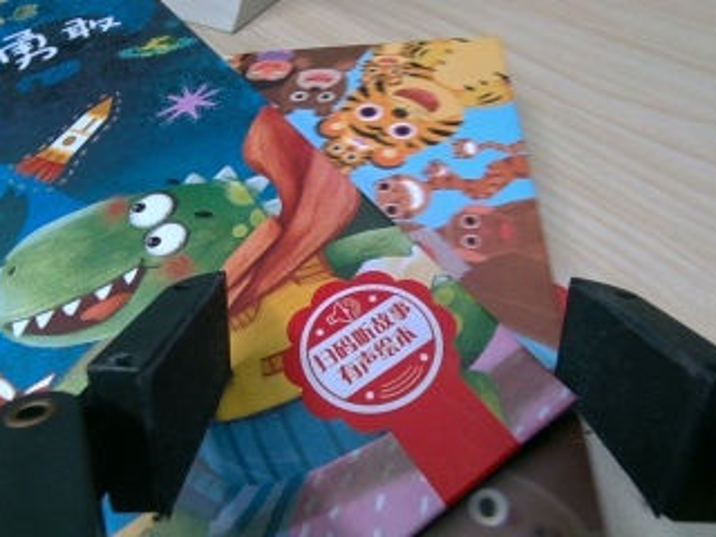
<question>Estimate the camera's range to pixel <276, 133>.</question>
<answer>14.8 centimeters</answer>
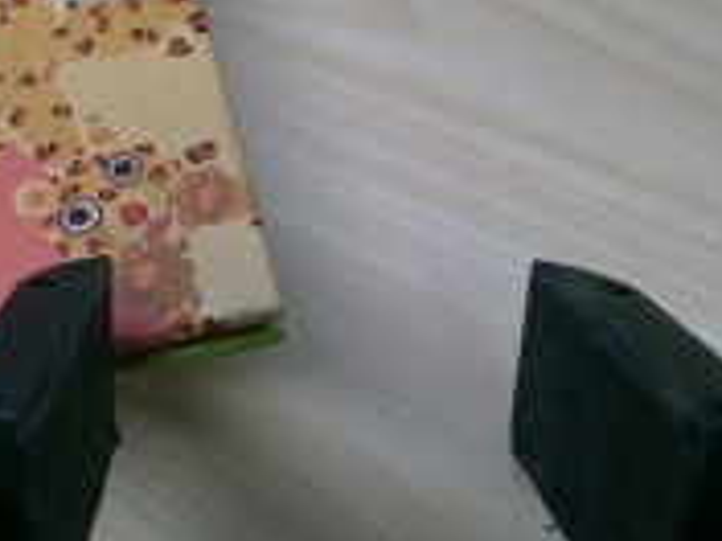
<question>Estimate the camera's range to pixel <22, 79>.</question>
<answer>12.8 centimeters</answer>
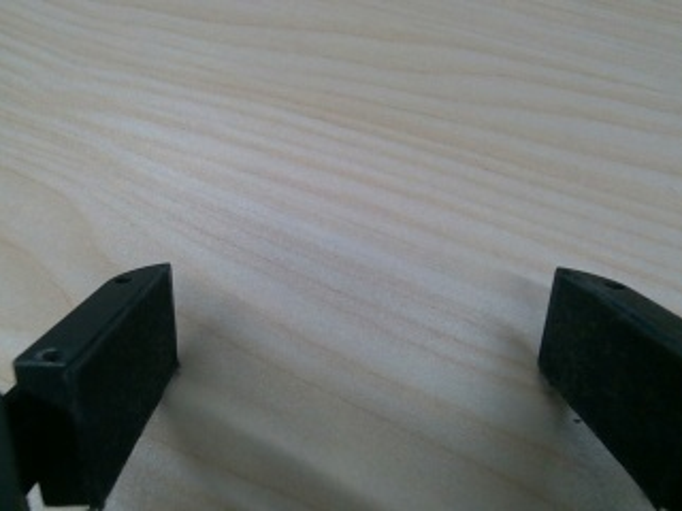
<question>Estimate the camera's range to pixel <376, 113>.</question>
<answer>13.9 centimeters</answer>
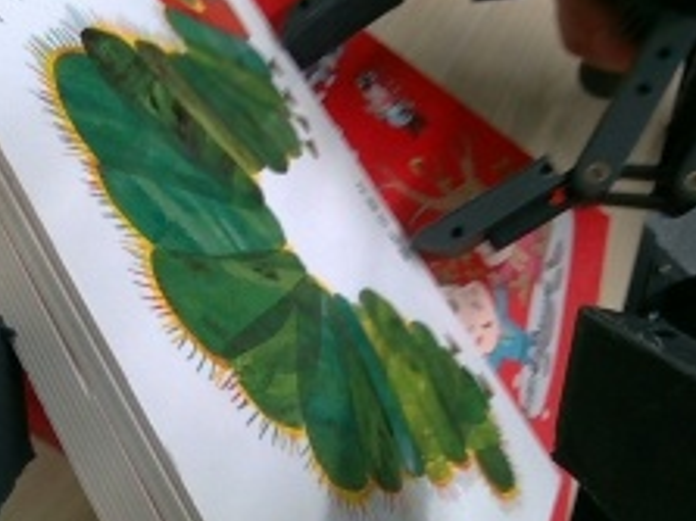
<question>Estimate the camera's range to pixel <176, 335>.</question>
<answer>8.2 centimeters</answer>
